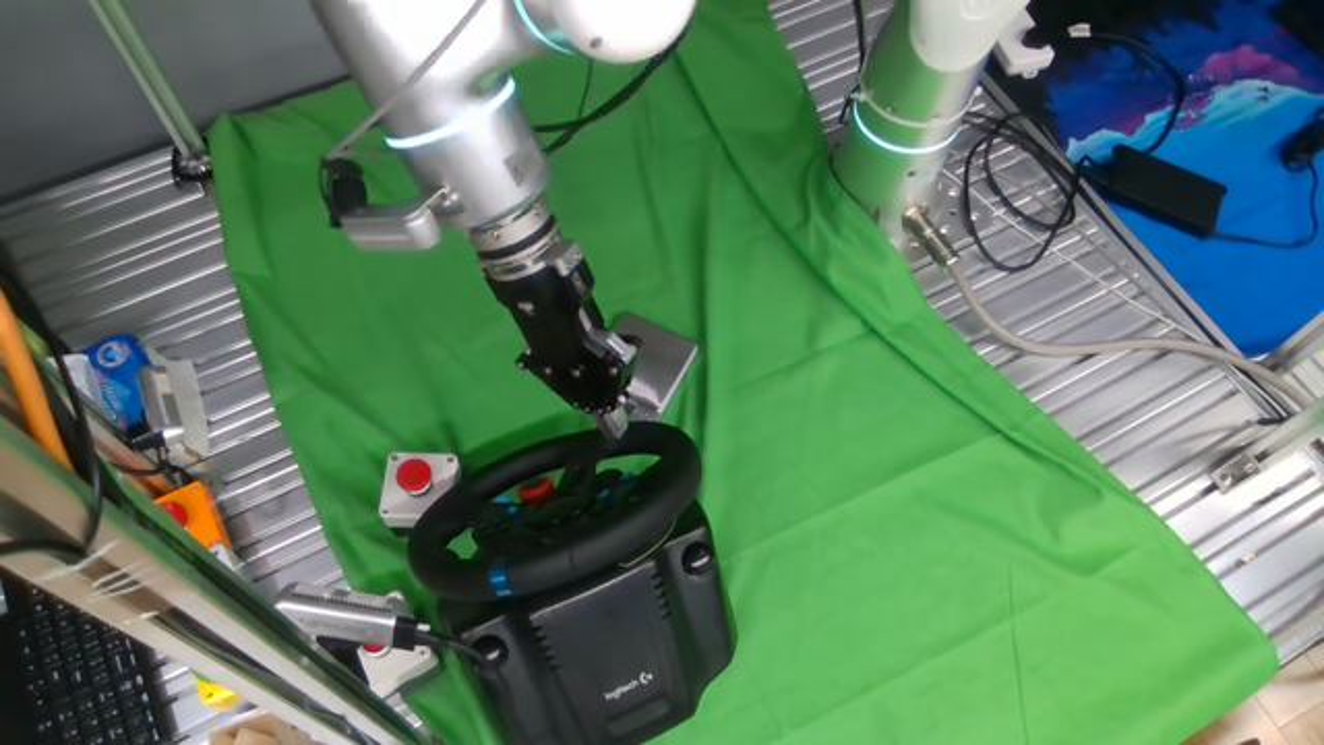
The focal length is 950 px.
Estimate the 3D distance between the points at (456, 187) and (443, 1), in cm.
12.5
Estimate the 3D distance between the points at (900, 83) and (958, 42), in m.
0.080
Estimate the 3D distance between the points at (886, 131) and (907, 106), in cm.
4.6
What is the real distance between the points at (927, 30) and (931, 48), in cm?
2.7
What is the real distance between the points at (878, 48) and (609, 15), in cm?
53.6
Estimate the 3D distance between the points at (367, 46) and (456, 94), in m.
0.062
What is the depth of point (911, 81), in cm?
98.9
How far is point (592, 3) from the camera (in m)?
0.553
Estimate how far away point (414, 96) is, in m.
0.634
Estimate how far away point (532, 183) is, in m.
0.696
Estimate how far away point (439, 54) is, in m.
0.625
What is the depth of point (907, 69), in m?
0.980
